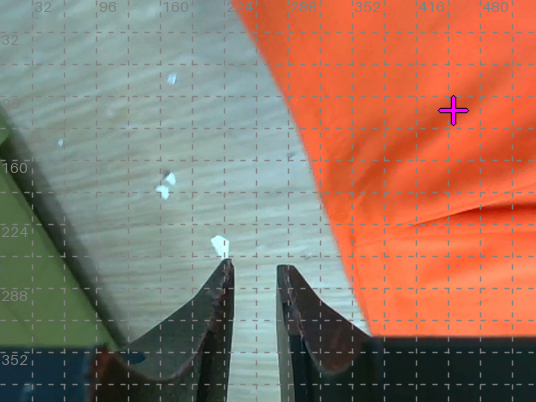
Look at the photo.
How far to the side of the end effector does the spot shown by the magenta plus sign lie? About 70 mm right.
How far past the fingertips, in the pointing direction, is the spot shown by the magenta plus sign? The spot shown by the magenta plus sign: 50 mm.
